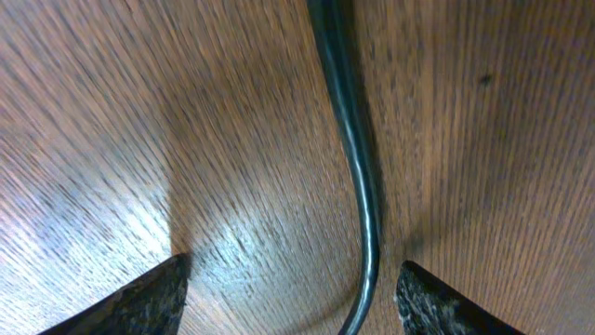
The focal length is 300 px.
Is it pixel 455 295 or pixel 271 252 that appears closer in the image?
pixel 455 295

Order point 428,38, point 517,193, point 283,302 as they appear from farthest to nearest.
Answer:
point 283,302 > point 517,193 > point 428,38

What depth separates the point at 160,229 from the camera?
3.35 inches

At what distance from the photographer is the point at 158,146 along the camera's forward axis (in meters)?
0.071

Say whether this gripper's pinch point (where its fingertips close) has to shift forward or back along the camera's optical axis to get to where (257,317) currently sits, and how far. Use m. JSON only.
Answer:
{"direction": "forward", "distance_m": 0.017}

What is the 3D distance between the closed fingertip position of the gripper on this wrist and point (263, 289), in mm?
16

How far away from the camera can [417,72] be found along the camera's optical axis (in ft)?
0.211

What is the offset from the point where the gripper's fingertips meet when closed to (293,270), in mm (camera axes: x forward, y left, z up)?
(3, 1, 0)

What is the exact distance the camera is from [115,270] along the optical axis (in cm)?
9.3

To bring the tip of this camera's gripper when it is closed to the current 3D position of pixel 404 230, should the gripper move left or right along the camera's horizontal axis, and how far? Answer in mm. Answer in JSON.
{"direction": "right", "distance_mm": 33}

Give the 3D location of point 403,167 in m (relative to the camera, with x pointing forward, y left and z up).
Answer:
(0.078, -0.028, 0.000)

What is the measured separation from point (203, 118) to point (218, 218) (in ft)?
0.098

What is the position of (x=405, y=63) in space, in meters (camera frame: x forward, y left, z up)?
(0.063, -0.023, 0.022)

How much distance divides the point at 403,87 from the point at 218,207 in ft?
0.181

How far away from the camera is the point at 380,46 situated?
61mm

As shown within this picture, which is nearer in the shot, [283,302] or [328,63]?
[328,63]

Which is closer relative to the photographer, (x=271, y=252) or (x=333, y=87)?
(x=333, y=87)

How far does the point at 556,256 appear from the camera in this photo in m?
0.103

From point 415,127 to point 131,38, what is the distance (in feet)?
0.208

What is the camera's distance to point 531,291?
0.376ft

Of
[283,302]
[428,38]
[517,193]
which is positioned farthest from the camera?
[283,302]

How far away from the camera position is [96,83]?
6.2 centimetres

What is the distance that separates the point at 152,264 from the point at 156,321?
0.020m

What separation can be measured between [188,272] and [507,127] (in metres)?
0.099

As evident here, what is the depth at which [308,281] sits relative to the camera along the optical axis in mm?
102

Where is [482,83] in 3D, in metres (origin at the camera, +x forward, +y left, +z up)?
(0.067, -0.041, 0.019)

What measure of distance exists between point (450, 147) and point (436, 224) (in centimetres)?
2.7
